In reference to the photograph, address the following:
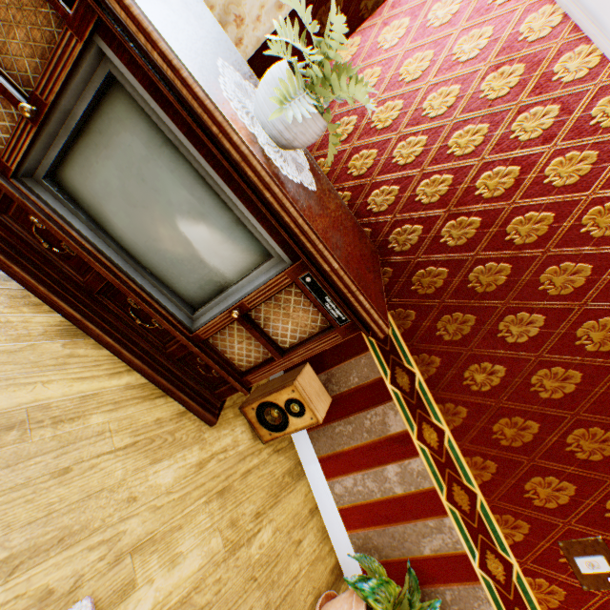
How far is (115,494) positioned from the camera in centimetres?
149

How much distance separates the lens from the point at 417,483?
2.15 m

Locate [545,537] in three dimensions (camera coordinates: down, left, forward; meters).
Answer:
(1.37, -1.42, 1.79)

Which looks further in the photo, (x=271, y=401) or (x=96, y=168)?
(x=271, y=401)

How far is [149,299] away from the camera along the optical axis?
166 cm

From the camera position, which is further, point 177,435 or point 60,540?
point 177,435

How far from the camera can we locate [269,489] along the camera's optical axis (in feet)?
7.30

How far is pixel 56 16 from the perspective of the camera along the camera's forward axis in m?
1.06

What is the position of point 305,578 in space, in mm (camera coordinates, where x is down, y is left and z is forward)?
(1892, -3, 2113)

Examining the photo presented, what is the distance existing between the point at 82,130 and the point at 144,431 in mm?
1532

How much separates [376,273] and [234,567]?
6.27ft

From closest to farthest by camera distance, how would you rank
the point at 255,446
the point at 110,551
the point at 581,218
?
the point at 110,551 < the point at 581,218 < the point at 255,446

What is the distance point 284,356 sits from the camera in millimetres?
1763

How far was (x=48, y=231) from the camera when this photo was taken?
1.53m

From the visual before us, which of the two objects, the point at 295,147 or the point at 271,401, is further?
the point at 271,401

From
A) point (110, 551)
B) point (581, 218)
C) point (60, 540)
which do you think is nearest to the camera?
point (60, 540)

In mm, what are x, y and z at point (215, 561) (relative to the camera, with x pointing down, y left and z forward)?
(1437, 498, 1706)

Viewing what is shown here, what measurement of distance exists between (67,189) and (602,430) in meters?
3.07

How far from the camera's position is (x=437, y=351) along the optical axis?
2.11 metres

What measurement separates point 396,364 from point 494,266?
0.92 meters

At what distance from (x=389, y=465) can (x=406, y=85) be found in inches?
111

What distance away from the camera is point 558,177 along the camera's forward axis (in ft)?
5.91

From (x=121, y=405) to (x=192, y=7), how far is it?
2025mm
